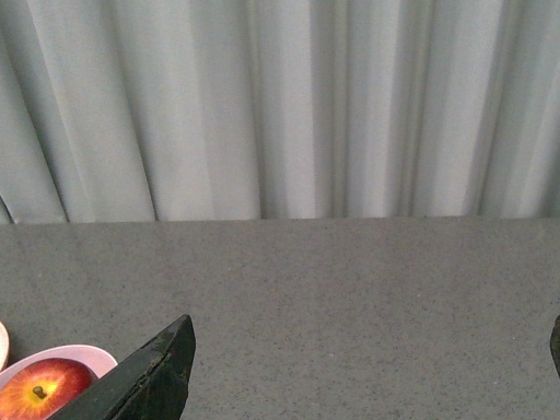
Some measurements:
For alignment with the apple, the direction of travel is left.
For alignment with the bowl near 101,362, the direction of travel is left.
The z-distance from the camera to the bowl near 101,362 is 41.1 centimetres.
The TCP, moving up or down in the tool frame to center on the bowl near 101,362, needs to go 24.6 centimetres down.
